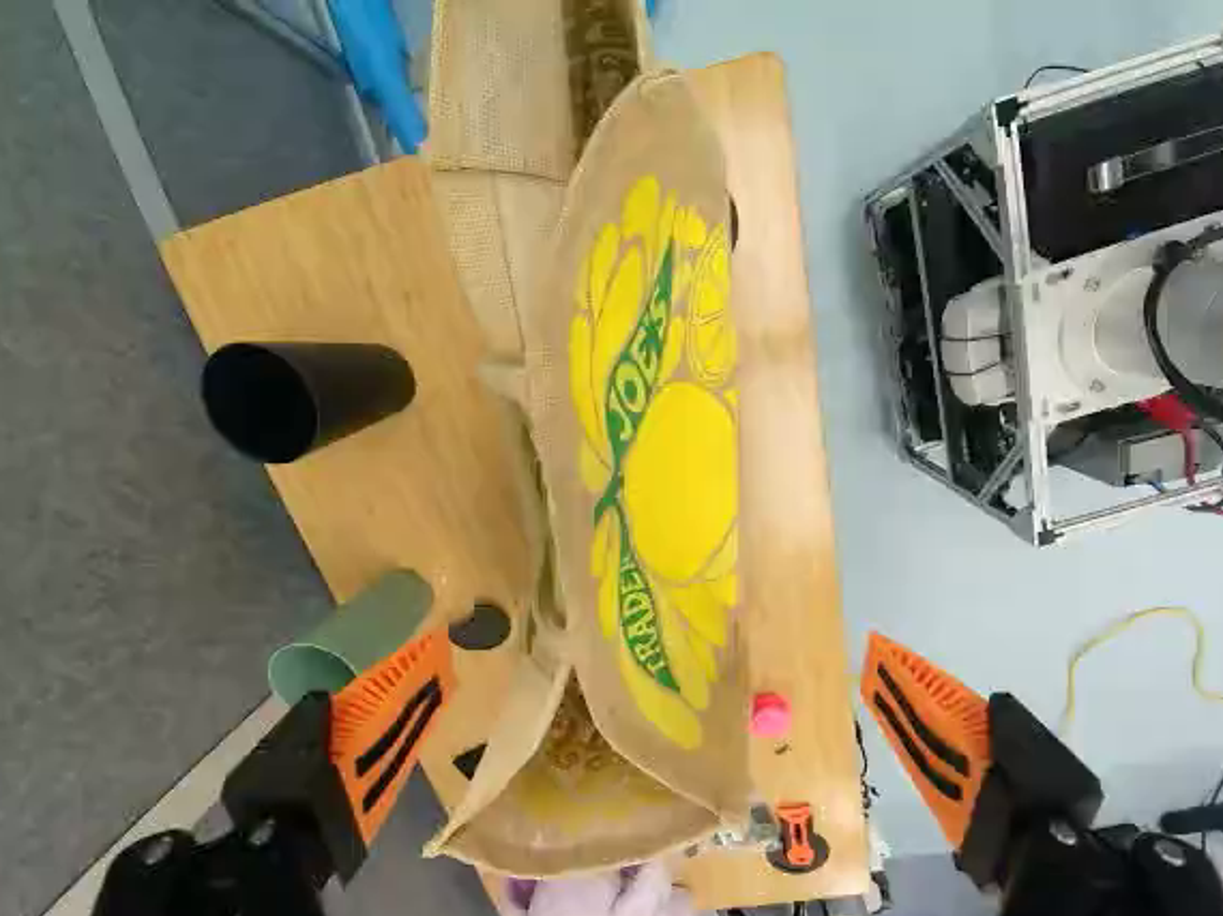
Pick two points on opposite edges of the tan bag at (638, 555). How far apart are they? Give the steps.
Real span ≈ 44.2 cm
Edges: (580, 869), (716, 137)
Span in the image = √((716 - 580)² + (869 - 137)²) = 745 px
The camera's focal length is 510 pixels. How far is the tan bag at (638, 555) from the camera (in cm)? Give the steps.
Depth = focal length · real span / span in the image = 510 · 44.2 / 745 = 30.3 cm
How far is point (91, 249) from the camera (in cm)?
45.1
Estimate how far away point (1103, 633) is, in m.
1.361
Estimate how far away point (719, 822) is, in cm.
28.3
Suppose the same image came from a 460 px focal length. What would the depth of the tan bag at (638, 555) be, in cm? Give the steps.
Depth = focal length · real span / span in the image = 460 · 44.2 / 745 = 27.3 cm
